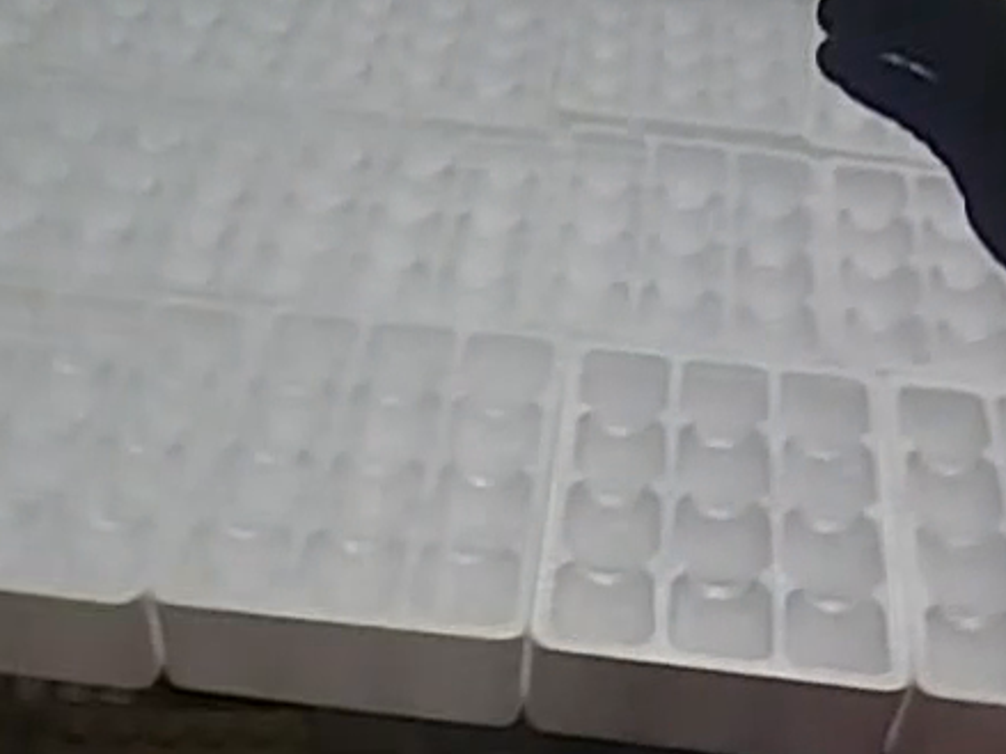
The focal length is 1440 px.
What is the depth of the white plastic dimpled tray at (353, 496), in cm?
80.3
